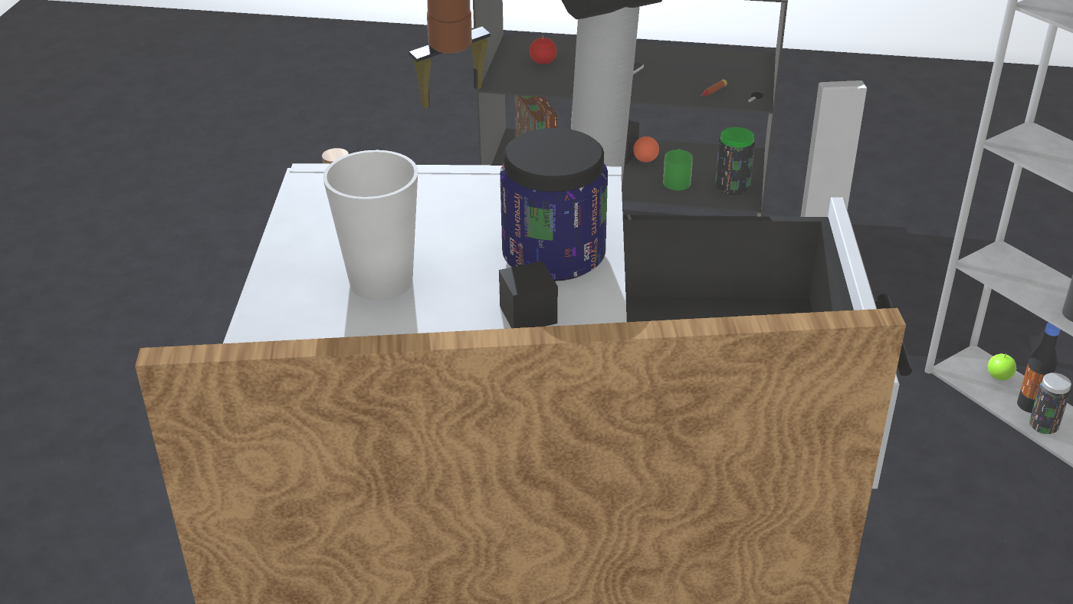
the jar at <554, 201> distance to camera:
1.0 m.
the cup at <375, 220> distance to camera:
1.0 m.
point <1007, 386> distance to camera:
3.0 m.
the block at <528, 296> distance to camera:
1.0 m.
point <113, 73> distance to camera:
4.4 m.
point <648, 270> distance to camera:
1.2 m.
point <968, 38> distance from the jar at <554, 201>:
3.7 m.
